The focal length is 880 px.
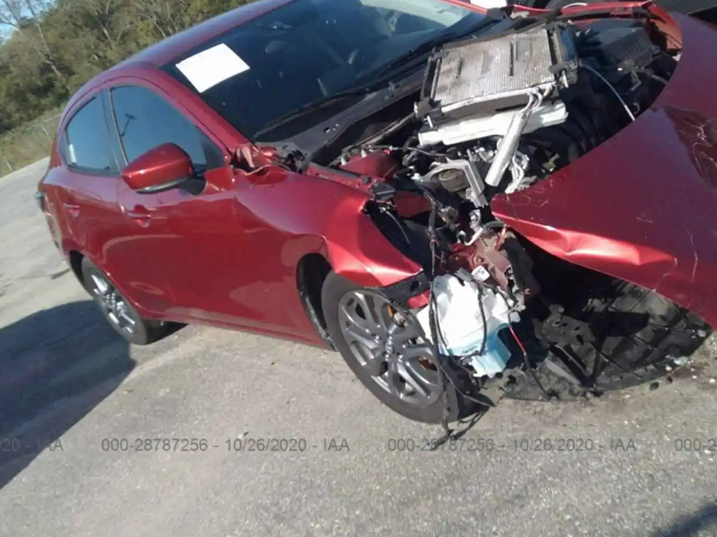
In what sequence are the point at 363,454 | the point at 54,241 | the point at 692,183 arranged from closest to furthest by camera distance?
the point at 692,183
the point at 363,454
the point at 54,241

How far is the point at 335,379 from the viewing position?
4470 millimetres

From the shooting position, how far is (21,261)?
37.2ft

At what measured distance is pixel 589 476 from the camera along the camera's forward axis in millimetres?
3053

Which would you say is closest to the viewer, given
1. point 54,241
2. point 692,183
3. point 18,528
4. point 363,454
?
point 692,183

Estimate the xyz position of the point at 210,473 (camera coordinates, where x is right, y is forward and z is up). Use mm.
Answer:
(-685, 4148, -951)

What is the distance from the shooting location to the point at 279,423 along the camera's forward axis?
14.1 feet

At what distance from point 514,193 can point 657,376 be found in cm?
90

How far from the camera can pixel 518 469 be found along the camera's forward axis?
324 centimetres

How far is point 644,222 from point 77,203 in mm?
4065

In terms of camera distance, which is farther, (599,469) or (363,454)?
(363,454)

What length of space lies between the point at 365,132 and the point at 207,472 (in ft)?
5.75

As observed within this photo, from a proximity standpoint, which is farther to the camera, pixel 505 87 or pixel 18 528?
pixel 18 528

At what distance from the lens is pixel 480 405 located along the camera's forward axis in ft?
11.7

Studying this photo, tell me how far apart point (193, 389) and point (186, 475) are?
97 cm

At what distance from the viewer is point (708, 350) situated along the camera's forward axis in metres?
3.46

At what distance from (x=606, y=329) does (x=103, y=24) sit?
51.1m

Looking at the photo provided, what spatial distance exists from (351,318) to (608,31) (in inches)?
73.2

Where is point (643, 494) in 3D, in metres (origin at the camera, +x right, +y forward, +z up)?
(0.93, 2.88, -0.74)

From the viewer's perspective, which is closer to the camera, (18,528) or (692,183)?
(692,183)

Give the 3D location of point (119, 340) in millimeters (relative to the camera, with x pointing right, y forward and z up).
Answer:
(-1763, 6580, -527)

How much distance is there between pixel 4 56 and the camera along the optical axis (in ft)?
183

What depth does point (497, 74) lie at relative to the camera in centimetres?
346
